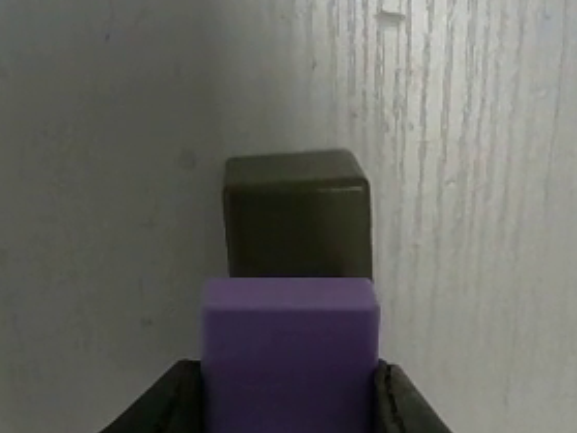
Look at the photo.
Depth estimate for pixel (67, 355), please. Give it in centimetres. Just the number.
19.9
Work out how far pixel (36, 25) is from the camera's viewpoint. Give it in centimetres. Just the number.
17.7
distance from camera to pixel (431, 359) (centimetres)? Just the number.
20.2
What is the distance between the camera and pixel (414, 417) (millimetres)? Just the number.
111
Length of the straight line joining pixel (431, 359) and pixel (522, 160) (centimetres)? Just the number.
5.4
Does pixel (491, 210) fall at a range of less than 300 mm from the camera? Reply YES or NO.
YES
